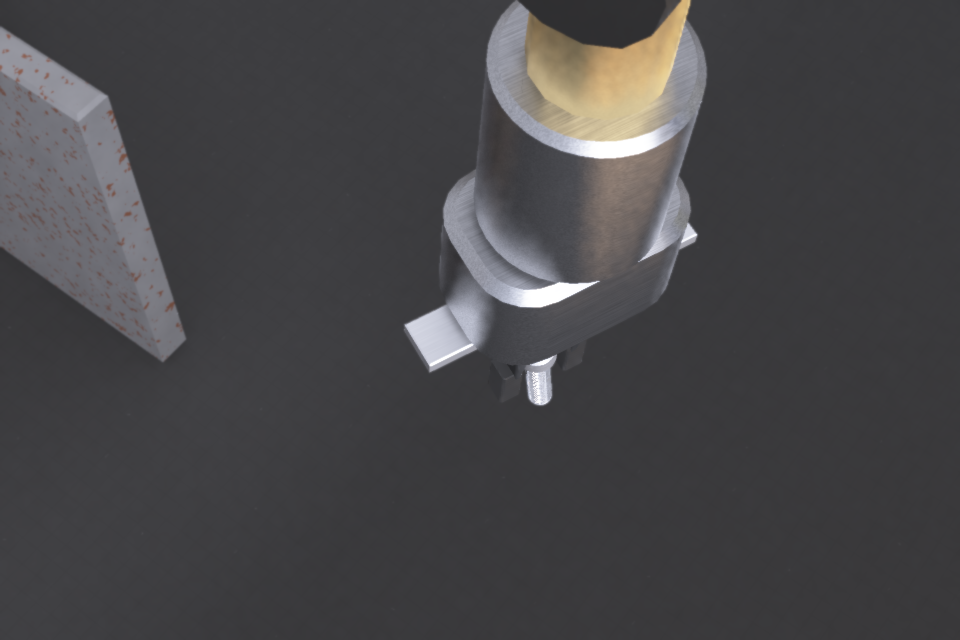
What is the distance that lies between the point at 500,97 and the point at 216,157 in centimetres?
141.8

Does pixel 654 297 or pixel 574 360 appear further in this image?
pixel 574 360

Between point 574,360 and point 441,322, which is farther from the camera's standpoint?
point 574,360

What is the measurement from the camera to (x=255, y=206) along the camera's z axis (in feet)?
5.856

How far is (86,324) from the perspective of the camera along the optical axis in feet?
5.598

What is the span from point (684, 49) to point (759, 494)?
3.895 feet

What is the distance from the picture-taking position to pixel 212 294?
5.656 ft

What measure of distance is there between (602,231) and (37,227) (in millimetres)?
1247

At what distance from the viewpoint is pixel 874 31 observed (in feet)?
6.261

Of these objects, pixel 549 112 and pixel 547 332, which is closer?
pixel 549 112

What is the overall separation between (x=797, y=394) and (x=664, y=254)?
116.3 cm

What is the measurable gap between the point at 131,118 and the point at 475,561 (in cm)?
67.8

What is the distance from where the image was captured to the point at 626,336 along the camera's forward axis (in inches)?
66.49

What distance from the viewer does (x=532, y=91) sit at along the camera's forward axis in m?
0.441

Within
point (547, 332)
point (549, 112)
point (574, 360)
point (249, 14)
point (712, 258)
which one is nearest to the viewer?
point (549, 112)

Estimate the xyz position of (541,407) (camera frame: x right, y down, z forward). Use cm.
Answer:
(6.3, 8.9, 164.5)

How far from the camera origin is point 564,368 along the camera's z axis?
0.632m

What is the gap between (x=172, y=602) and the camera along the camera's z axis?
153.8 cm

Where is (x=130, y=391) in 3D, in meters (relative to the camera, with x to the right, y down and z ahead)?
(-0.359, 0.073, 1.662)

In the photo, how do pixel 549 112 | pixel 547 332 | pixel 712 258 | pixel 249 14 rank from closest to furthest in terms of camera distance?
pixel 549 112, pixel 547 332, pixel 712 258, pixel 249 14

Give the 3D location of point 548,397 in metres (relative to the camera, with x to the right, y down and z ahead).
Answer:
(0.028, 0.031, 0.653)

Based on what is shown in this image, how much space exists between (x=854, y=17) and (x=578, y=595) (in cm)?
81.0

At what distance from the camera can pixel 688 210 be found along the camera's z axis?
0.522 meters
